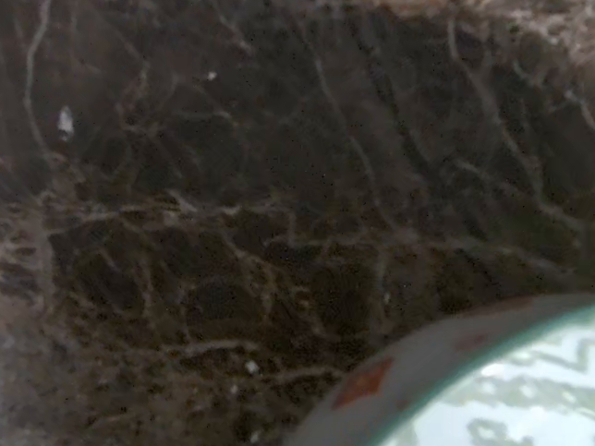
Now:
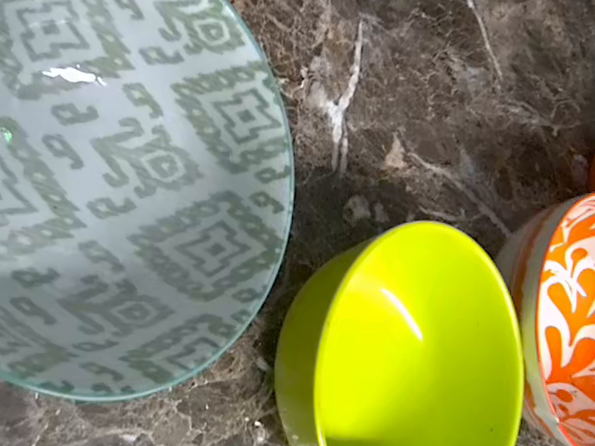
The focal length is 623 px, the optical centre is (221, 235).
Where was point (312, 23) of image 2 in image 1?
out of view
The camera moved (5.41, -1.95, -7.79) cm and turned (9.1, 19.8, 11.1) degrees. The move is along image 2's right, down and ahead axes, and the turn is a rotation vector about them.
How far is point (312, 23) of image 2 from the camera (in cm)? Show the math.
In image 1: out of view, so can't triangulate
Depth ≈ 27.7 cm
